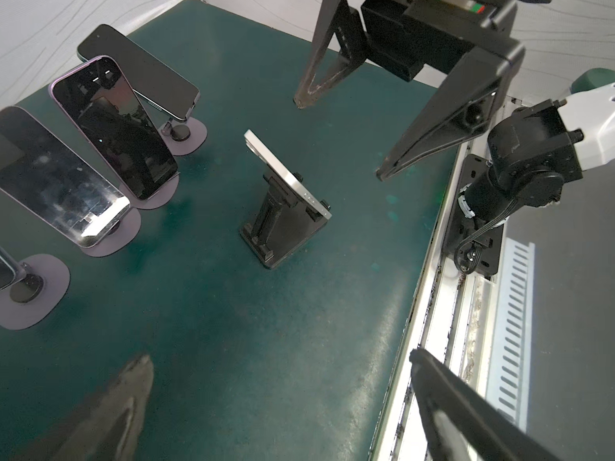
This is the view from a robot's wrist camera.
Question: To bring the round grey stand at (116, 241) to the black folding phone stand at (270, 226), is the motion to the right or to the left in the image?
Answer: right

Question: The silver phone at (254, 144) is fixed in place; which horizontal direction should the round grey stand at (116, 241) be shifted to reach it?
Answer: right

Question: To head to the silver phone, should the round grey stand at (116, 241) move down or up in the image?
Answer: up

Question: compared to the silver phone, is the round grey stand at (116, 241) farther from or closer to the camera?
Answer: farther

